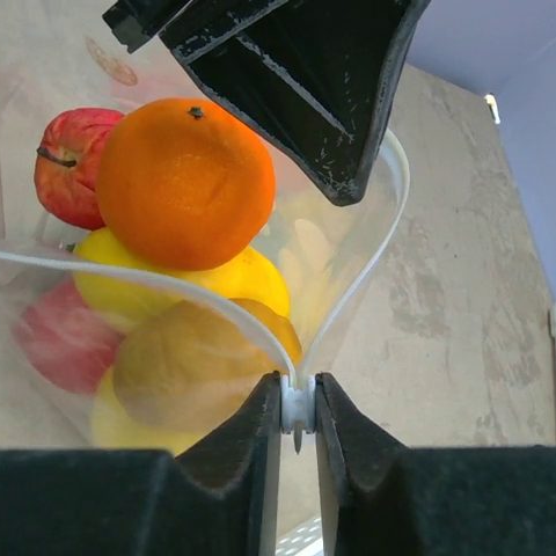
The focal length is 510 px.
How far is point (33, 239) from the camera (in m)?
0.33
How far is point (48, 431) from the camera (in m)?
0.30
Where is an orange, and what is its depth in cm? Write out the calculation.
Location: (184, 170)
Endpoints: (110, 133), (255, 235)
Span in the image = sqrt((255 - 110)**2 + (235 - 133)**2) = 177 px
Actual span ~ 6.7 cm
Depth = focal length * actual span / span in the image = 510 * 6.7 / 177 = 19.3 cm
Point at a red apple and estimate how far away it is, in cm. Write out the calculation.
Location: (72, 145)
Endpoints: (64, 221), (84, 107)
Span in the image = sqrt((84 - 64)**2 + (221 - 107)**2) = 116 px
Actual span ~ 5.5 cm
Depth = focal length * actual span / span in the image = 510 * 5.5 / 116 = 24.2 cm
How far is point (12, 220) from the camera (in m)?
0.33
